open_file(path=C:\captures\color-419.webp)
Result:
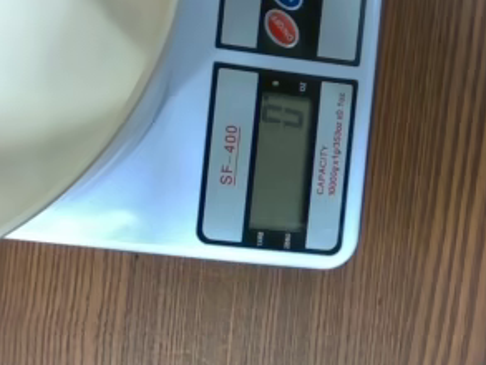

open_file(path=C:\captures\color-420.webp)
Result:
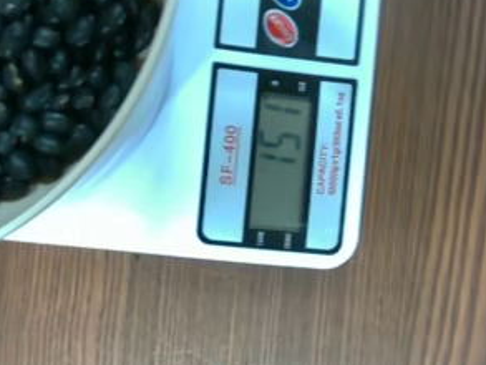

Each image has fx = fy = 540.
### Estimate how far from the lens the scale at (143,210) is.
202 millimetres.

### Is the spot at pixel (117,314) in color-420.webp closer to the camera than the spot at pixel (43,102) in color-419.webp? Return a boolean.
False

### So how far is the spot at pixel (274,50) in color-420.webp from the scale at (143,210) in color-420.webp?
77 millimetres.

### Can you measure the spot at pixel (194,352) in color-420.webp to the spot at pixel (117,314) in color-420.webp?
36 millimetres.

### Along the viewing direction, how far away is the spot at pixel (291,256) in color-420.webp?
205 millimetres.

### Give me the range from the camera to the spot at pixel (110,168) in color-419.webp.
202 millimetres.

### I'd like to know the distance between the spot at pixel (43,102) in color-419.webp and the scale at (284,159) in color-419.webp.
88 millimetres.

